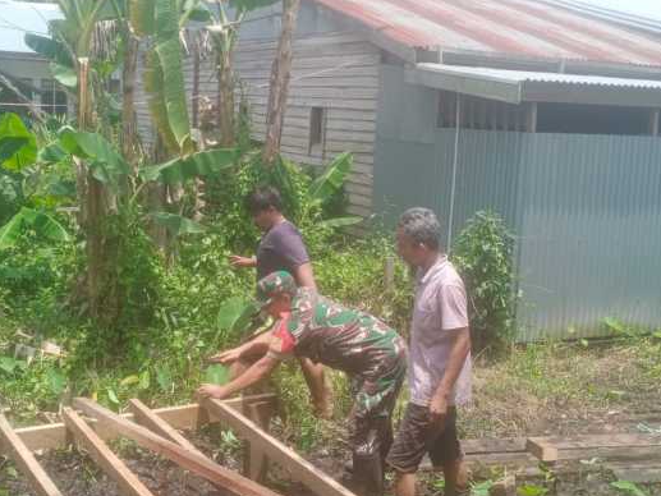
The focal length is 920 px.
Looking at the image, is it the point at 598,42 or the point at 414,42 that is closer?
the point at 414,42

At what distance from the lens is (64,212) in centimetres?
928

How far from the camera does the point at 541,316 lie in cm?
875

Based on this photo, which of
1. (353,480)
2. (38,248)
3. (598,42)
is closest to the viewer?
(353,480)

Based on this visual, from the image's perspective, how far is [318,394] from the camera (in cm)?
639

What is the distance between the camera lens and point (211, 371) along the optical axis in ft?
21.1

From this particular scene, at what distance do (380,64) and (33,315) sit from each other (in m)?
4.64

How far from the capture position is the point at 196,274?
7968mm

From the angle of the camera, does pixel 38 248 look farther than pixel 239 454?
Yes

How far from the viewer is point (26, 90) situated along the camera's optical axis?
17.4 m

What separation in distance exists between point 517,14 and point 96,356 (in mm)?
8396

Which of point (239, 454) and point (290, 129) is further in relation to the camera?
point (290, 129)

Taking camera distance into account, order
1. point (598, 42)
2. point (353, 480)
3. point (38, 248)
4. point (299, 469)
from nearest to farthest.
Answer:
point (299, 469)
point (353, 480)
point (38, 248)
point (598, 42)

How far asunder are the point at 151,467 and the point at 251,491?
1.55 metres

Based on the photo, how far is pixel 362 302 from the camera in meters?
8.67

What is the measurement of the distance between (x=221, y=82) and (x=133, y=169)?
2.35 meters

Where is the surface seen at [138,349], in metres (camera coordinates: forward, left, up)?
(7.01, 1.47, -0.78)

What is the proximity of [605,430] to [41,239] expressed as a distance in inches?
221

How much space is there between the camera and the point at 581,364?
28.0ft

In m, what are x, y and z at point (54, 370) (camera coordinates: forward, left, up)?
(6.77, 2.04, -0.90)

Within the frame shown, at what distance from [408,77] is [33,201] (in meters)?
3.99

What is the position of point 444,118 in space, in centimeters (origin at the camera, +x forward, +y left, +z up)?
(950, -117, 134)

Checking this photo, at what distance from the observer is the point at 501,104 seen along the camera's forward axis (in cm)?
915
